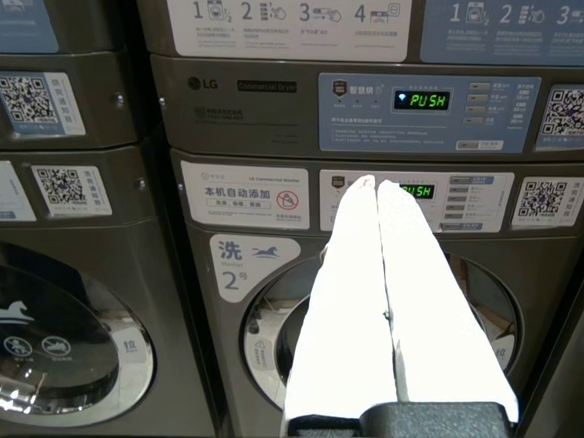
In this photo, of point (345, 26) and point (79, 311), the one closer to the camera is point (345, 26).
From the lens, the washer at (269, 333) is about eighty centimetres away.
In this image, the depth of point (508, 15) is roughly forty-six centimetres.
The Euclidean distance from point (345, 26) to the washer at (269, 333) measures fifty-five centimetres.
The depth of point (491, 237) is sixty-three centimetres.
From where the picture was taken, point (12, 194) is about sixty-eight centimetres away.
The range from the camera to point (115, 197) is sixty-eight centimetres.
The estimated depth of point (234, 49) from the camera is fifty-two centimetres.
